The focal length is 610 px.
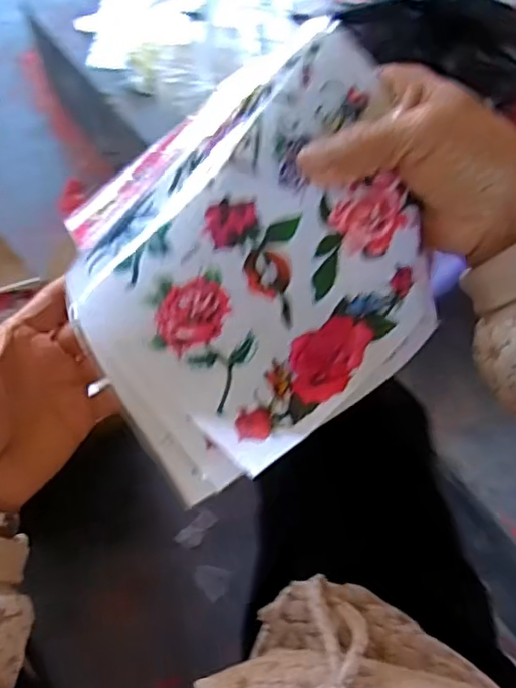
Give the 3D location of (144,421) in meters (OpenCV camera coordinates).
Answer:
(-0.055, 0.038, 0.292)

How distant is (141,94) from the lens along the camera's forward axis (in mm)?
986

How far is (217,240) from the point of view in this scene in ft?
0.954

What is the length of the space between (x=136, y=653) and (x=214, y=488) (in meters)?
0.615

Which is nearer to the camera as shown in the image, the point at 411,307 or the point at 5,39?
the point at 411,307

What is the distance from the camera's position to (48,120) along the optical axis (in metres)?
1.202

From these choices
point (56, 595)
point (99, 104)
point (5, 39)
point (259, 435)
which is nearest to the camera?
point (259, 435)

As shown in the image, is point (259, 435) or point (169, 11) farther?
point (169, 11)

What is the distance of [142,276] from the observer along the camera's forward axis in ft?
0.980

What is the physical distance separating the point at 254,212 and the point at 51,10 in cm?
99.0

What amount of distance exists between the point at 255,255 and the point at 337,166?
0.053 metres

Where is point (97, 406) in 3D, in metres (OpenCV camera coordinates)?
(-0.092, 0.036, 0.345)

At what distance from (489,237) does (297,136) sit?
10.0 cm

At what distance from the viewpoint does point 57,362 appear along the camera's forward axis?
33.2 cm

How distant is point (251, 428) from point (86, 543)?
0.605 metres

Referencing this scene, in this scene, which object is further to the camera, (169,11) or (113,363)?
(169,11)

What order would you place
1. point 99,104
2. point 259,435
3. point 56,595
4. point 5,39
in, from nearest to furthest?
point 259,435 → point 56,595 → point 99,104 → point 5,39

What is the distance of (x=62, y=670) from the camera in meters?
0.721

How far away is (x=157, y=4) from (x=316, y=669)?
43.13 inches

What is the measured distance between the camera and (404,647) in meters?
0.362

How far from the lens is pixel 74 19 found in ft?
3.517

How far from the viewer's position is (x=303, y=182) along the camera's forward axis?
11.63 inches

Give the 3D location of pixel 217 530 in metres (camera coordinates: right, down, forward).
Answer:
(-0.057, 0.260, 0.834)
